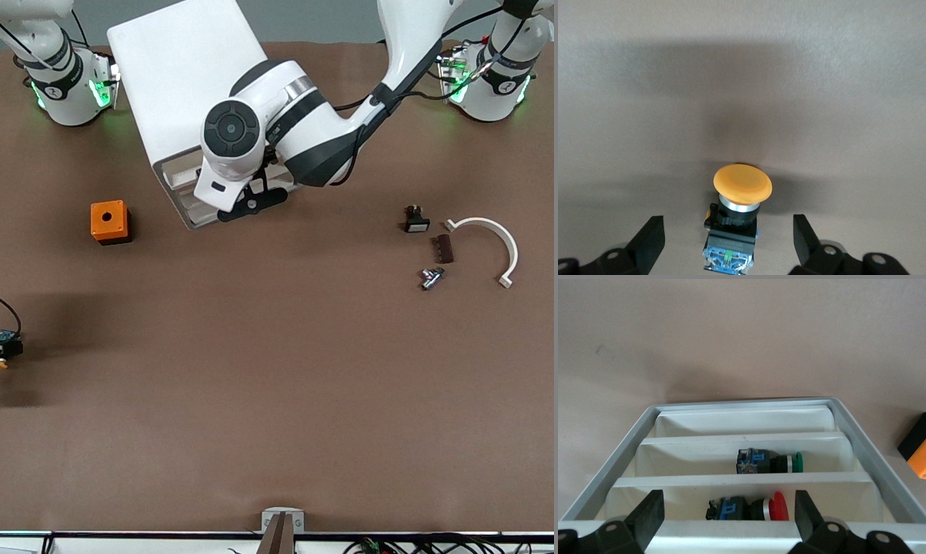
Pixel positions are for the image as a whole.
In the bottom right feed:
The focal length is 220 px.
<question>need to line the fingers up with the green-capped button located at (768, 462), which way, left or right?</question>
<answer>right</answer>
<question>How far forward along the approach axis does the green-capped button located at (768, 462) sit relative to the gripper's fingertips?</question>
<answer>around 9.8 cm</answer>
